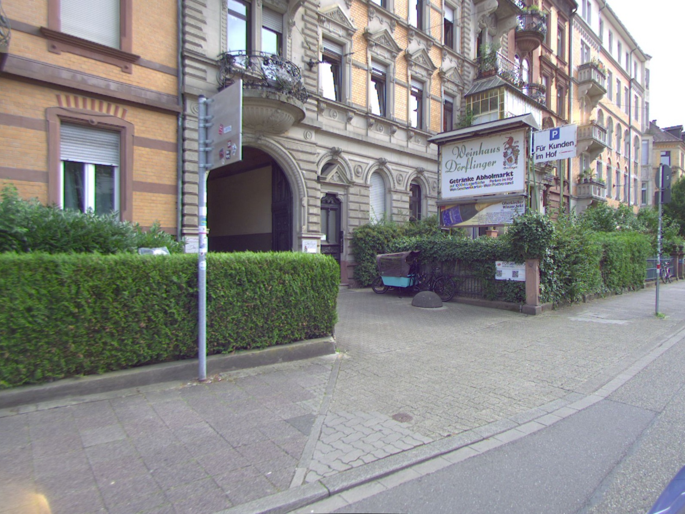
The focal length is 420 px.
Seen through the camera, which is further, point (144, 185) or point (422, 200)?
point (422, 200)

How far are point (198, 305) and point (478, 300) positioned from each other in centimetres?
795

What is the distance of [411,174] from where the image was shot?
16.1m

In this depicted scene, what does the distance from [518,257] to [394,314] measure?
10.9 feet

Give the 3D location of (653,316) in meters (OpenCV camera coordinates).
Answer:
(7.31, 1.35, 9.71)

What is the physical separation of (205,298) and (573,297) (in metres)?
9.94

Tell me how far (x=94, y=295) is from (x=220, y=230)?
1325 centimetres

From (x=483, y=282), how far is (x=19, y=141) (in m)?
10.5

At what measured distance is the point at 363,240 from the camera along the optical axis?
45.3 feet

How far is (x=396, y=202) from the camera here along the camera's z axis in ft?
51.2

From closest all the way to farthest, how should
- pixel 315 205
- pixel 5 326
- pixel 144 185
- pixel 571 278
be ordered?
pixel 5 326 → pixel 144 185 → pixel 571 278 → pixel 315 205

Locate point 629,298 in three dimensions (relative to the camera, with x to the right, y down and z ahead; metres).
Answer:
(8.84, 1.23, 12.79)

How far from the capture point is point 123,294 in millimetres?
4273

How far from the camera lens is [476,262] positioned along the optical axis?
1092cm

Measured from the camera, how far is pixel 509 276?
10.3m

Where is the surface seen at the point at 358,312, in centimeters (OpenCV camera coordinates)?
(39, 120, 969)

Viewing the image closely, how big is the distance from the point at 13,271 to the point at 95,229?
4.35 meters

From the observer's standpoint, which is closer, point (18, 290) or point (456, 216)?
point (18, 290)

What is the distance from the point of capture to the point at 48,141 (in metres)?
8.56

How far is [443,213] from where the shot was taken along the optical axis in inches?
473

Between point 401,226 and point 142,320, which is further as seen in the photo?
point 401,226

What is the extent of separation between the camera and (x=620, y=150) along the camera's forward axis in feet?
113

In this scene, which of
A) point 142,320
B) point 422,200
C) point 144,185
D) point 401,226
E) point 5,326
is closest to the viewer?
point 5,326
